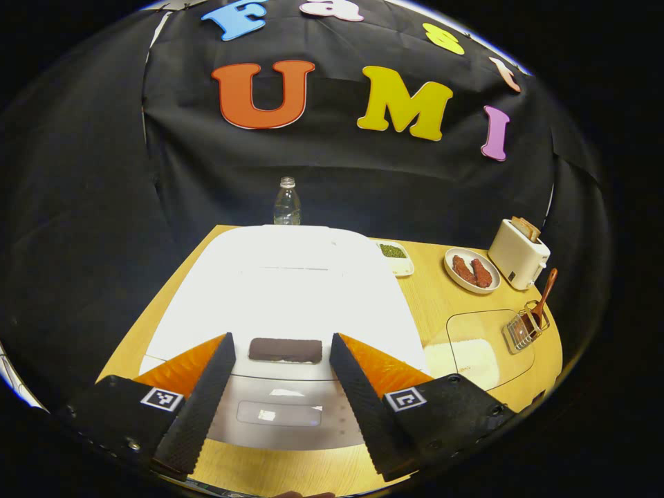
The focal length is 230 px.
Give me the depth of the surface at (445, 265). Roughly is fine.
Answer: 54 cm
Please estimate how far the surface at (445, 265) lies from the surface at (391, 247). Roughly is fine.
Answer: 16 cm
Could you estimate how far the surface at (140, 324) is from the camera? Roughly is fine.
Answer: 25 cm
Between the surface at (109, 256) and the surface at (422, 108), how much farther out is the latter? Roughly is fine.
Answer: 13 cm
